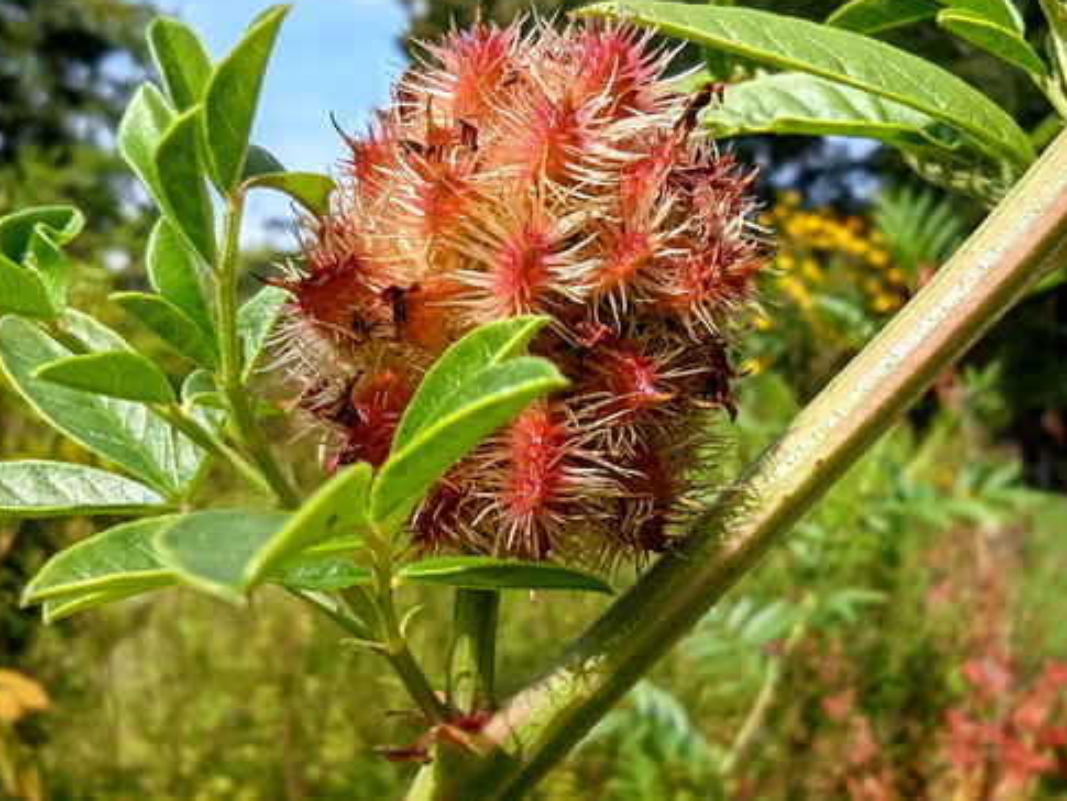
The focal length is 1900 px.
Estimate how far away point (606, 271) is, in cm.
13.7
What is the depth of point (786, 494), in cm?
13.6
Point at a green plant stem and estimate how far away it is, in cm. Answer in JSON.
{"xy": [234, 361], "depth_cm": 13.7}
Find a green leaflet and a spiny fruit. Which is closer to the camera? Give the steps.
Green leaflet: at (837, 67), depth ≈ 15.9 cm
Spiny fruit: at (548, 245), depth ≈ 13.6 cm
Depths: 13.6 < 15.9
Closer to the camera: spiny fruit
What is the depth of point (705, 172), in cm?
14.3
